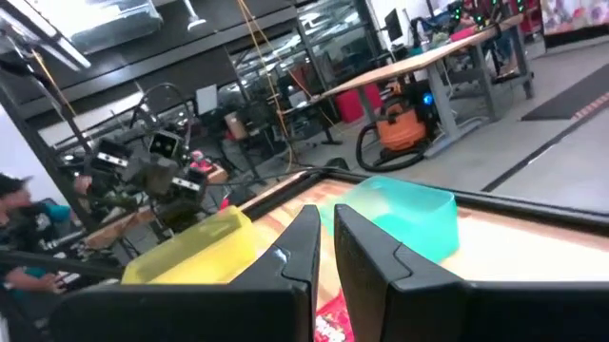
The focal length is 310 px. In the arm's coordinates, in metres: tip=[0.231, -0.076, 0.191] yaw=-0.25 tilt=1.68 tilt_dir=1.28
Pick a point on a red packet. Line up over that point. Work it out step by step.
Red packet: pixel (333, 323)
Spot straight below the gripper: below the picture
Error right in the picture: about -0.055 m
Error up in the picture: about 0.180 m
Picture right, in the arm's axes = (cos(yaw), sin(yaw)) = (cos(-0.25), sin(-0.25)) = (0.969, -0.247)
Picture up, in the arm's axes = (-sin(yaw), cos(yaw)) = (0.247, 0.969)
Move = error right * picture right + error up * picture up = -0.055 * (0.969, -0.247) + 0.180 * (0.247, 0.969) = (-0.009, 0.188) m
Goal = tip + move = (0.231, -0.076) + (-0.009, 0.188) = (0.222, 0.112) m
Distance to move = sqrt((-0.009)^2 + 0.188^2) = 0.188 m
Lined up already (within 0.02 m)? 0.188 >= 0.02, so no
